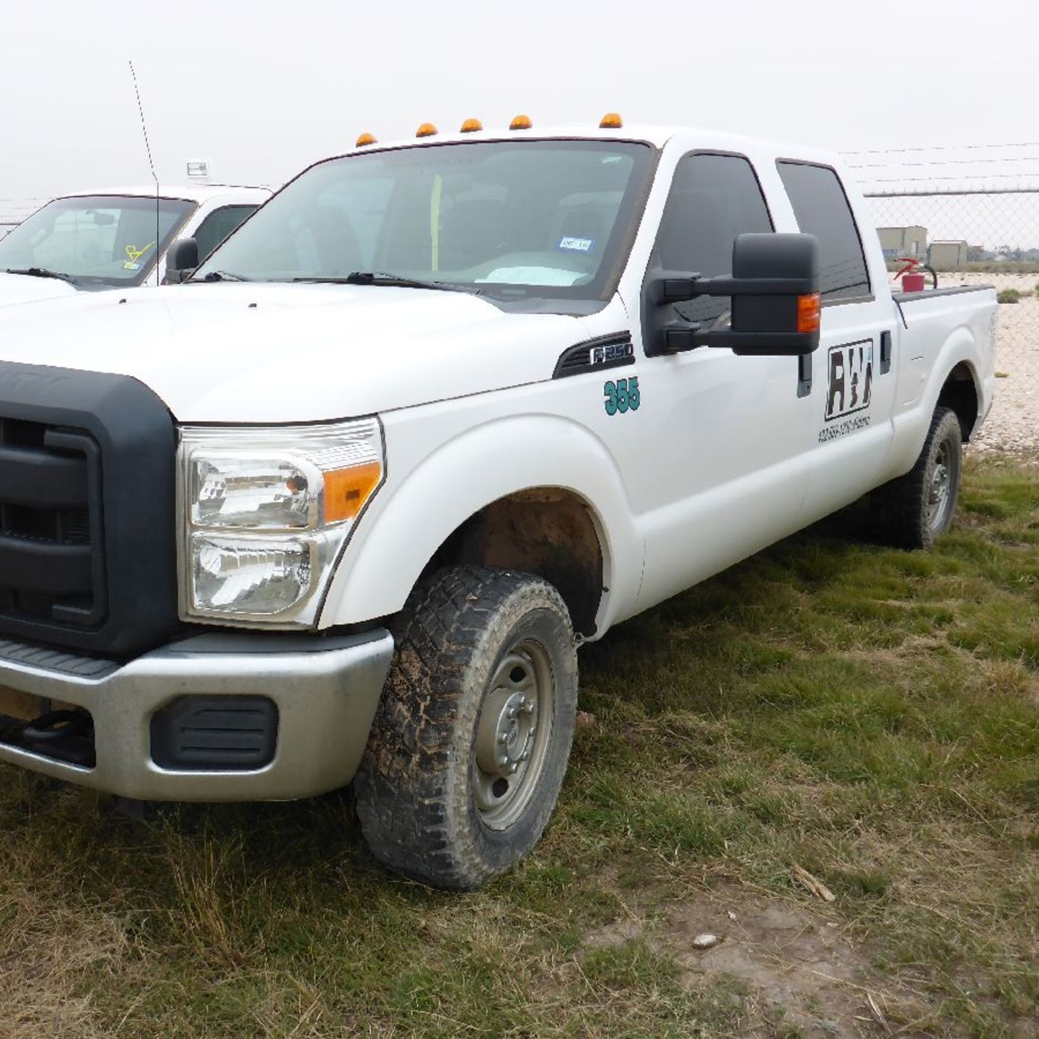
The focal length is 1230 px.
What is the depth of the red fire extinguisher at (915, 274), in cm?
630.9
